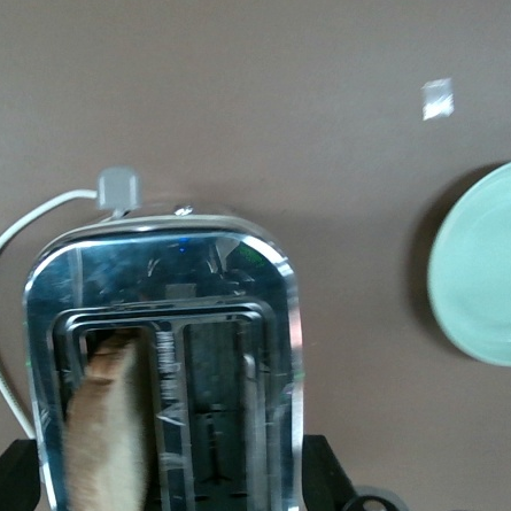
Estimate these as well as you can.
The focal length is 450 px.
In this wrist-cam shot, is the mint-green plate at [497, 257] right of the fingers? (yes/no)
Yes
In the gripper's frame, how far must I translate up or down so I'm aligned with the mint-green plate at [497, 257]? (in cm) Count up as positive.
6.0
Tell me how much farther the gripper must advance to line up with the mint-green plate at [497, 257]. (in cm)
26.6
